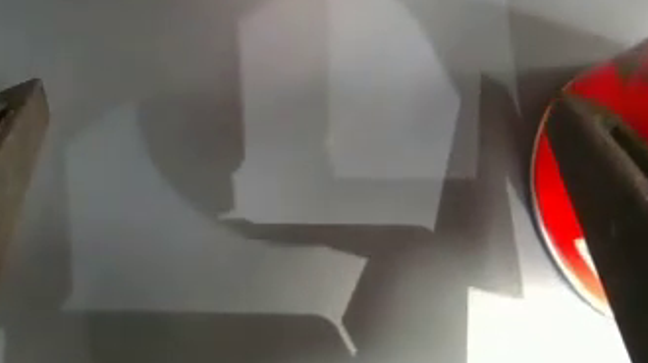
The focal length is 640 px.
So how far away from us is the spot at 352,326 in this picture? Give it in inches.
5.7 inches
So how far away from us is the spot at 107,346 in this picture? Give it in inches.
5.3 inches
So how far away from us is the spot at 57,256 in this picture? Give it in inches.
5.4 inches
